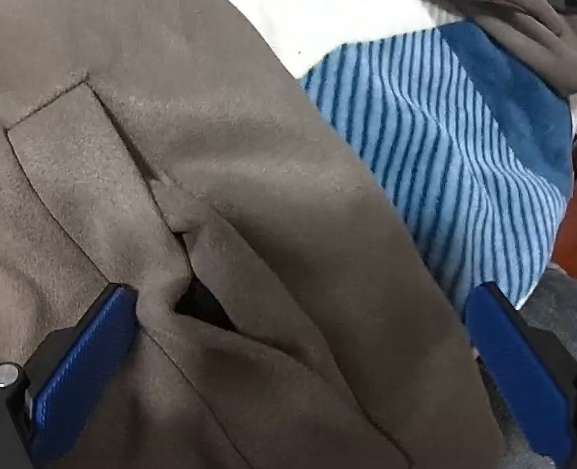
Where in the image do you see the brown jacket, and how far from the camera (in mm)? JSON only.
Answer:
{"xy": [49, 122], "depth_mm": 112}

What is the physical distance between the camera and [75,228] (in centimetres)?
11.3

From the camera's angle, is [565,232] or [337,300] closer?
[337,300]

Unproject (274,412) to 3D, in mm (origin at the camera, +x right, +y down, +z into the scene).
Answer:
(-4, 50, 109)

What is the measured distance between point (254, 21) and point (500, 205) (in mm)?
132

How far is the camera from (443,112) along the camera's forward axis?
17.2cm

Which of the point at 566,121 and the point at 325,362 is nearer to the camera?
the point at 325,362

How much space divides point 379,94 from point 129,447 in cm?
15.6

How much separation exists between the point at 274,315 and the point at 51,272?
0.221ft

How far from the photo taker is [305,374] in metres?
0.110

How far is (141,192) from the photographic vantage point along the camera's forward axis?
0.379 ft

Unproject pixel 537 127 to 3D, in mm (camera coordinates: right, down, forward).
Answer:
(141, -57, 199)

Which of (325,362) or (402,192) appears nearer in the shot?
(325,362)

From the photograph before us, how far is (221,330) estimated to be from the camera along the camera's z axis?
0.367 feet

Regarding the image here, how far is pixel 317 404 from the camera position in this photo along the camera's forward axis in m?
0.110

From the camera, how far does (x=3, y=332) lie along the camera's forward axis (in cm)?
9.8

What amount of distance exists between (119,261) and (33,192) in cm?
3.6

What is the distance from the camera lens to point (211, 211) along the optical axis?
11.8 centimetres
